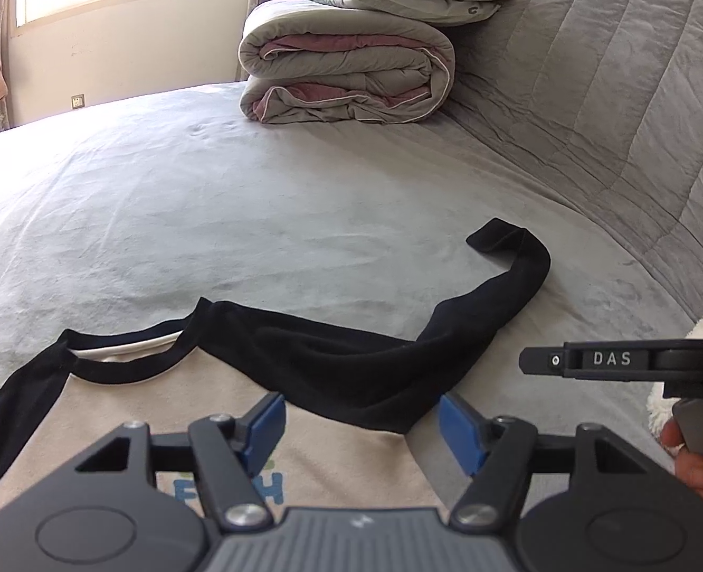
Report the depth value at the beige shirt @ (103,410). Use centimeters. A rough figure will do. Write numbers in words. Twenty-seven centimetres.
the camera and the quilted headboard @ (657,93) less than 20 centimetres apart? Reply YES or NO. NO.
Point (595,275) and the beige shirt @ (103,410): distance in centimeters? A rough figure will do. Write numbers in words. Fifty-seven centimetres.
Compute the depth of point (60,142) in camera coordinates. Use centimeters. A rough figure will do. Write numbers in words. Seventy-seven centimetres.
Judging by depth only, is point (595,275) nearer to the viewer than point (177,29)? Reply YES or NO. YES.
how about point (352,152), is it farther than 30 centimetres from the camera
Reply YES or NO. YES.
